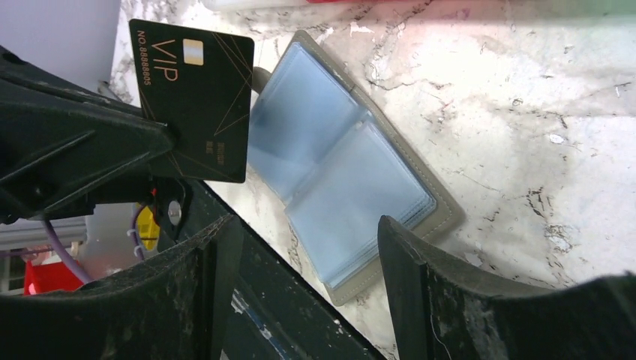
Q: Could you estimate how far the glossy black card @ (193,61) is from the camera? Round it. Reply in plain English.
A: The z-distance from the camera to the glossy black card @ (193,61) is 15 centimetres.
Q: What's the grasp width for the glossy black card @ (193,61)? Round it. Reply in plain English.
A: For the glossy black card @ (193,61), the width is 5 centimetres.
